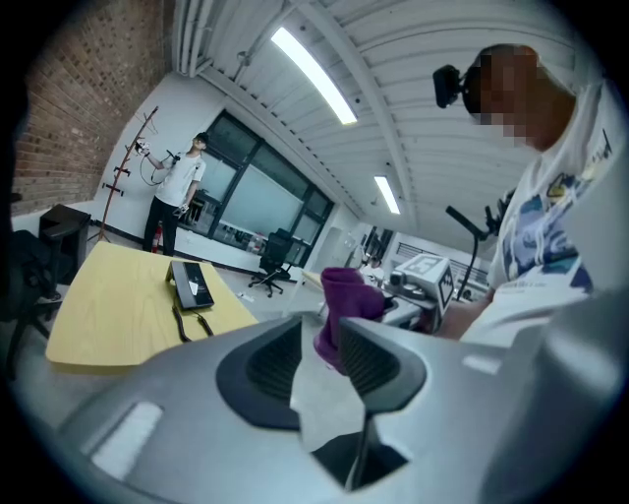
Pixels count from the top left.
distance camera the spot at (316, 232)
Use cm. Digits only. 434.3
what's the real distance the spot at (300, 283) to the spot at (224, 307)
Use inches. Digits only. 57.7
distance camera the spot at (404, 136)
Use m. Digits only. 1.486
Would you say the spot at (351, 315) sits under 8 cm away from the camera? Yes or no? no
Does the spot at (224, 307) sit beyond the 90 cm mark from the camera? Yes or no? no
